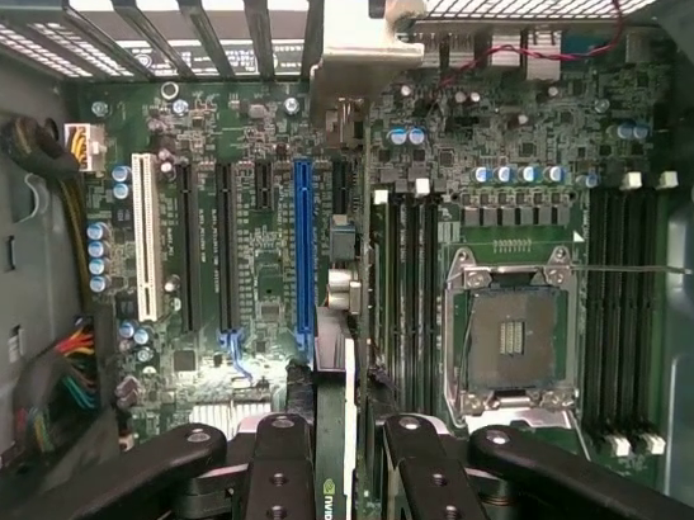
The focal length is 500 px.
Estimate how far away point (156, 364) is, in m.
0.271
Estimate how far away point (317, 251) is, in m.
0.269
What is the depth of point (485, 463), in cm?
9.5
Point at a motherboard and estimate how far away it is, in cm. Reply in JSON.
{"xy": [490, 182], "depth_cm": 27.3}
